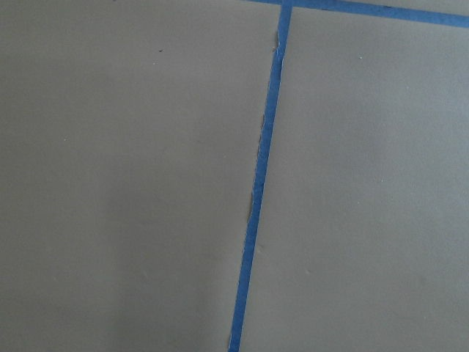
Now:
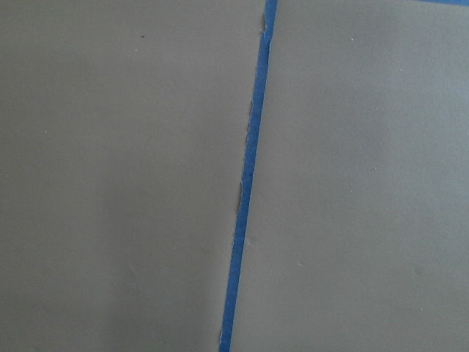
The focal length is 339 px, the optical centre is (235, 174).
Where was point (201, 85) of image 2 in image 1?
[216, 98]
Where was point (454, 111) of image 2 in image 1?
[458, 127]
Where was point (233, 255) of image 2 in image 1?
[243, 262]
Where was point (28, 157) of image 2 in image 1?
[46, 164]
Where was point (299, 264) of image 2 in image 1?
[307, 272]
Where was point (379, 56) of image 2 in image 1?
[386, 73]
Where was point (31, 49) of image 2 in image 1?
[53, 61]
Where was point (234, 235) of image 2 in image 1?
[244, 242]
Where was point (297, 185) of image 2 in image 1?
[306, 196]
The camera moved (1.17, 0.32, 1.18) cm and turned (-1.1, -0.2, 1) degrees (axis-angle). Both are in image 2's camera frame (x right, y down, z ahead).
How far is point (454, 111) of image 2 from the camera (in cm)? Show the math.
Same point in image 1: (458, 127)
Lens distortion: small
With the camera's turn undone = (458, 127) rotated by (1.1, 0.2, -1) degrees = (459, 116)
Parallax in x = 459 - 454 = 5 px, too small to triangulate
Estimated depth ≈ 28.9 cm
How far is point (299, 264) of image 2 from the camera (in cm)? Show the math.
Same point in image 1: (307, 272)
Lens distortion: small
With the camera's turn undone = (307, 272) rotated by (1.1, 0.2, -1) degrees = (309, 264)
Parallax in x = 309 - 299 = 10 px
Pixels from centre = 309 - 235 = 74 px
Depth = (focal length · move right - pixels from centre · move ahead) / parallax = (339 · 1.17 - 74 · 1.18) / 10 = (396.63 - 87.32) / 10 = 309.31 / 10 = 30.9 cm
